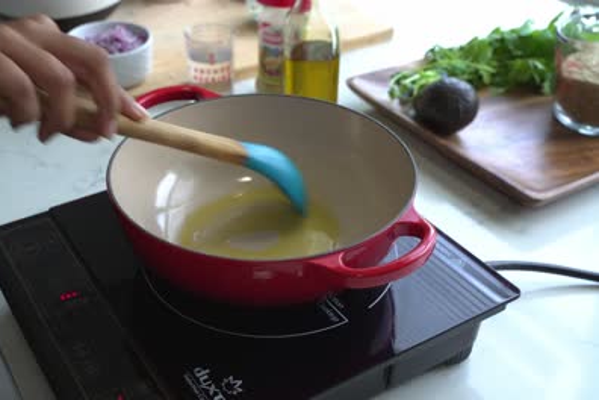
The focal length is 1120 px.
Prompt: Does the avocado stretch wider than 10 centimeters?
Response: No.

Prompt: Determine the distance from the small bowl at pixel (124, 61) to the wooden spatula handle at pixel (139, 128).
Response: 32.9 centimeters.

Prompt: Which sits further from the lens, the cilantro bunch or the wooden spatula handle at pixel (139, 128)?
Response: The cilantro bunch.

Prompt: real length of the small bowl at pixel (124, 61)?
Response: 8.8 centimeters.

